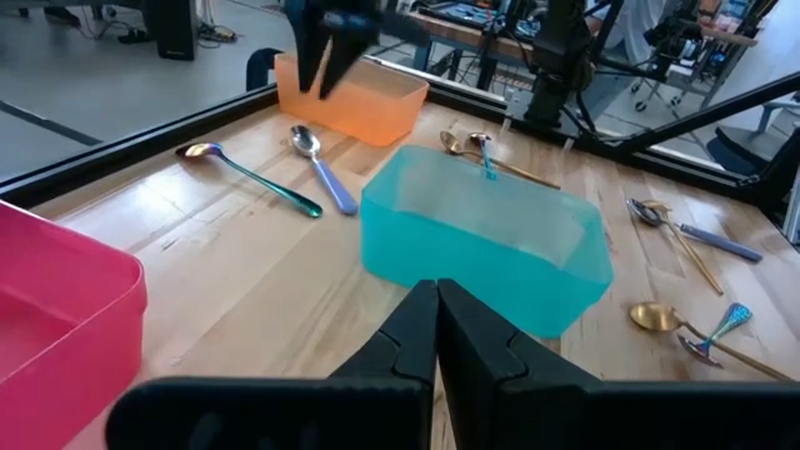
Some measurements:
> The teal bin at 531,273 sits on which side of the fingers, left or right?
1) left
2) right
2
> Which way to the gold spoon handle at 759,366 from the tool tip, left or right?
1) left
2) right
2
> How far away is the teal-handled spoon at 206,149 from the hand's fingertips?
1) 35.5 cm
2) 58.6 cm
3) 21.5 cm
1
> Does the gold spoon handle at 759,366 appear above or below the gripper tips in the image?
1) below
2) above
1
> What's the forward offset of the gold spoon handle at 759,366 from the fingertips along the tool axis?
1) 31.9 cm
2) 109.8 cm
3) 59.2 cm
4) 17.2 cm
4
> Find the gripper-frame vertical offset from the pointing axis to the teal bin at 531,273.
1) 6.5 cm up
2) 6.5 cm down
2
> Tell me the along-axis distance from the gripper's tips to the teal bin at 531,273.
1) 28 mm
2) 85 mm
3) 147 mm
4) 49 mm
3
